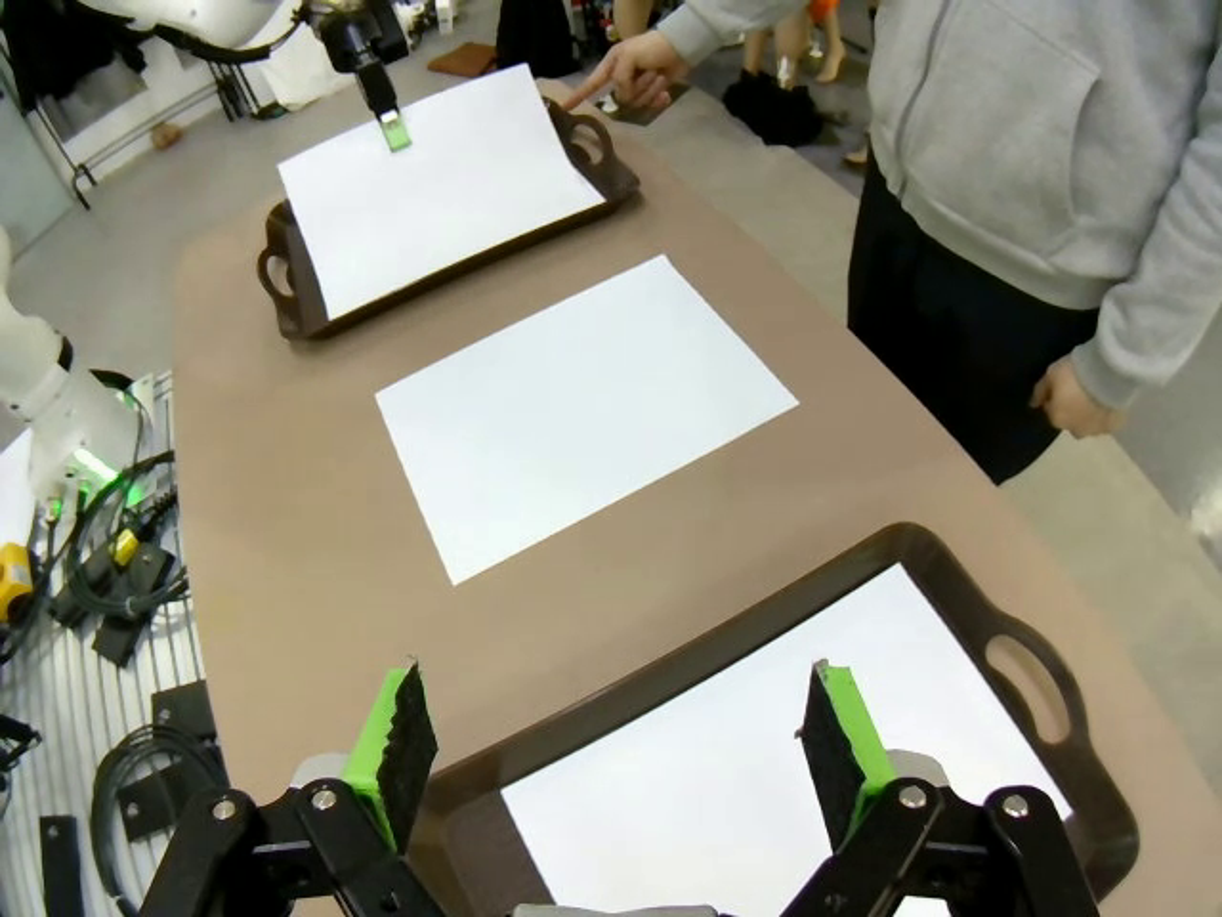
Query: What does the white sheet located at (596,396) measure lengthwise?
Result: 29.2 cm.
Query: What distance separates the white sheet located at (596,396) from the camera?
Result: 54.7 cm.
Query: Please give distance of the brown tray located at (302,319) from the white sheet located at (596,396).
Result: 33.6 cm.
